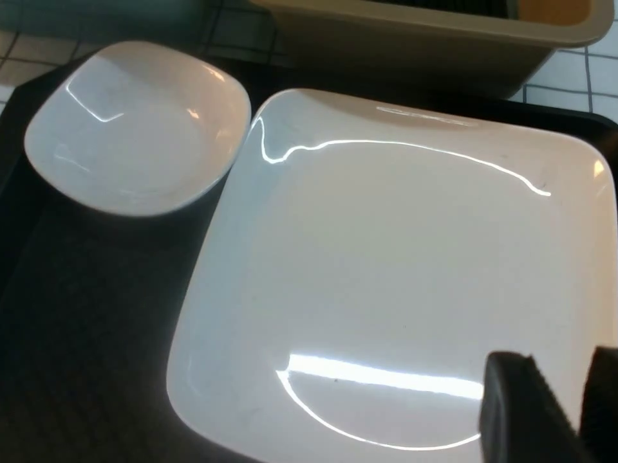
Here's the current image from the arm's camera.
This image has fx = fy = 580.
Prompt: Range to the spot at pixel [598, 272]?
Response: 35.0 cm

Prompt: between the spot at pixel [599, 24] and the spot at pixel [40, 21] which is further from camera
Response: The spot at pixel [40, 21]

Prompt: At what distance from the camera does the spot at pixel [401, 288] appear?
Response: 35.3 cm

Prompt: What's the distance to the spot at pixel [530, 303] from the camera position?
Response: 34.5 cm

Prompt: What's the distance to the spot at pixel [130, 148] from the camera position?
Response: 40.3 cm

